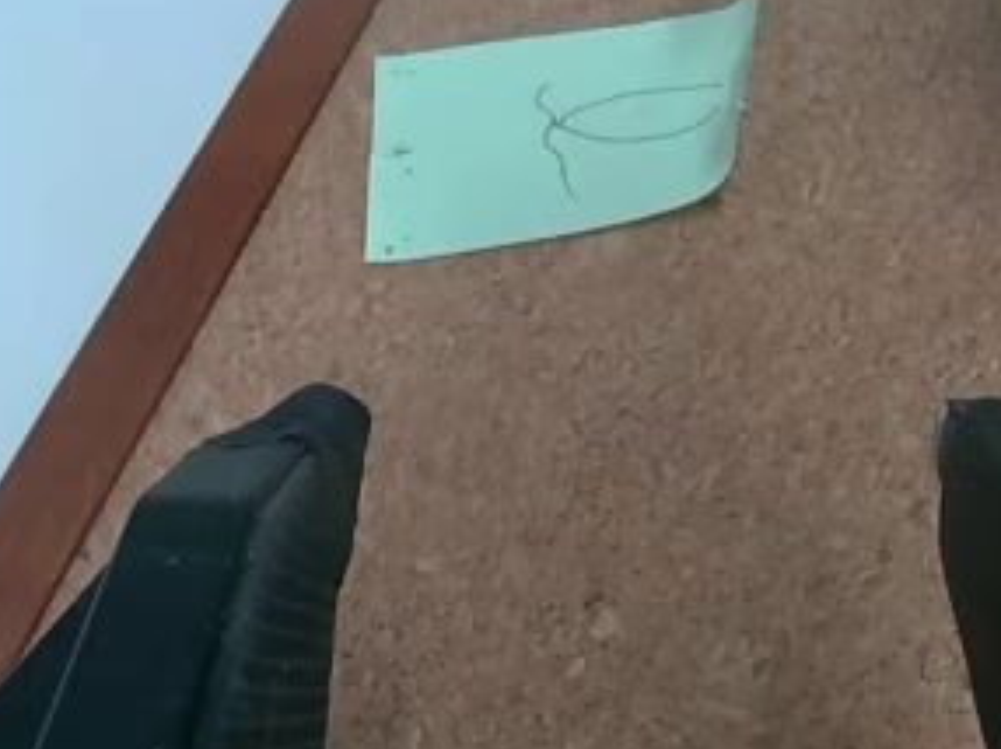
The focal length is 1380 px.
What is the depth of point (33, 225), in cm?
25.1
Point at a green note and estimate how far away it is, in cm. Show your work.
Location: (572, 131)
Opposite edges: (373, 165), (745, 97)
Span in pixels = √((745 − 373)² + (165 − 97)²) = 378 px
Physical span ≈ 6.5 cm
Depth = focal length × physical span ÷ span in pixels = 1380 × 6.5 ÷ 378 = 23.7 cm
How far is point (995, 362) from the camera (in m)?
0.191
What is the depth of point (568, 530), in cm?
18.7
